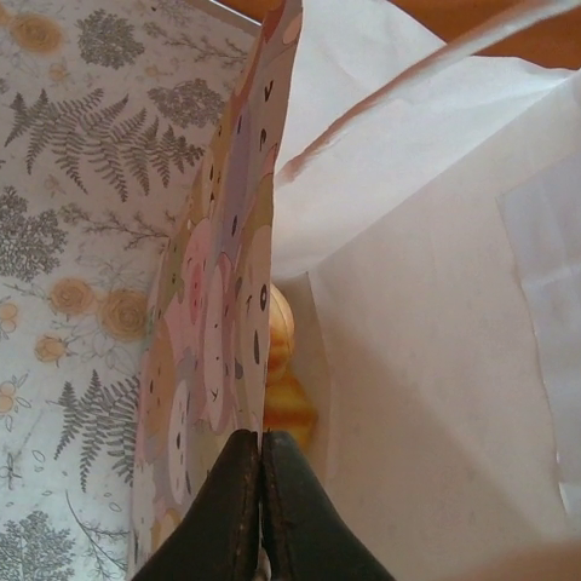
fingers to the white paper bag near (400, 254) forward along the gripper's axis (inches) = 8.0
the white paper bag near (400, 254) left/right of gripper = right
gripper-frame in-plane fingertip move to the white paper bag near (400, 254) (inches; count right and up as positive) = 3.5, -1.6
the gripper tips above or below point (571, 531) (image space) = above
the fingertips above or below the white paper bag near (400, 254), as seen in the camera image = below
